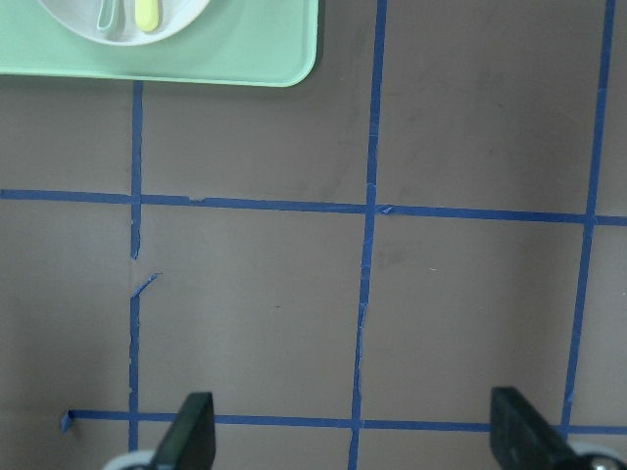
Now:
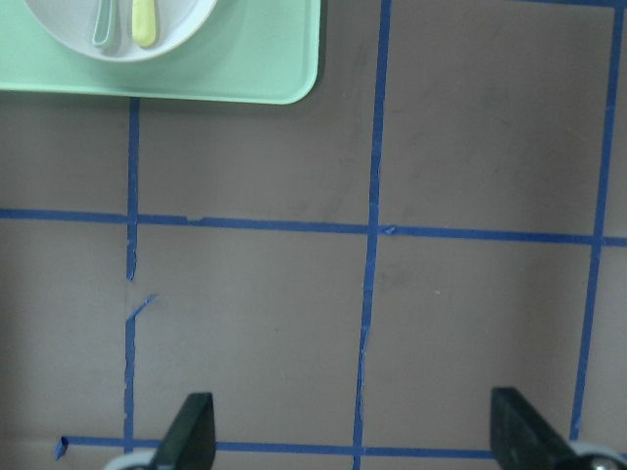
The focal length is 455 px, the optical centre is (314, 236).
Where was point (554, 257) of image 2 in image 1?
[547, 235]
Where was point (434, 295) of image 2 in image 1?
[430, 273]
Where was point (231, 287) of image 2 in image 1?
[233, 265]
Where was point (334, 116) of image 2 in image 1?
[332, 98]
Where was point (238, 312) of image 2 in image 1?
[239, 290]
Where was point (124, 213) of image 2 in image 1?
[128, 194]
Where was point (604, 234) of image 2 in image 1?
[596, 213]
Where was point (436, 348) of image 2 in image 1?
[432, 324]
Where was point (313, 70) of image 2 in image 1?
[311, 54]
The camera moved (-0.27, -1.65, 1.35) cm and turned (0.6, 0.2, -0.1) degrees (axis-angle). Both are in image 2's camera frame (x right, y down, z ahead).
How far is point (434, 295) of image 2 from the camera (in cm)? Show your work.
In image 1: (430, 273)
Lens distortion: small
Without the rotation = (430, 273) rotated by (-0.6, -0.2, 0.1) degrees = (428, 278)
Parallax in y = 278 - 295 = -17 px
Pixels from centre = 278 - 236 = 42 px
Depth = (focal length * move down - pixels from centre * move ahead) / parallax = (455 * (-1.65) - 42 * 1.35) / (-17) = (-750.75 - 56.7) / (-17) = -807.45 / (-17) = 47.5 cm
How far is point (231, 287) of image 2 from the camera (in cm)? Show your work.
In image 1: (233, 265)
Lens distortion: small
Without the rotation = (233, 265) rotated by (-0.6, -0.2, 0.1) degrees = (231, 270)
Parallax in y = 270 - 287 = -17 px
Pixels from centre = 270 - 236 = 34 px
Depth = (focal length * move down - pixels from centre * move ahead) / parallax = (455 * (-1.65) - 34 * 1.35) / (-17) = (-750.75 - 45.9) / (-17) = -796.65 / (-17) = 46.9 cm
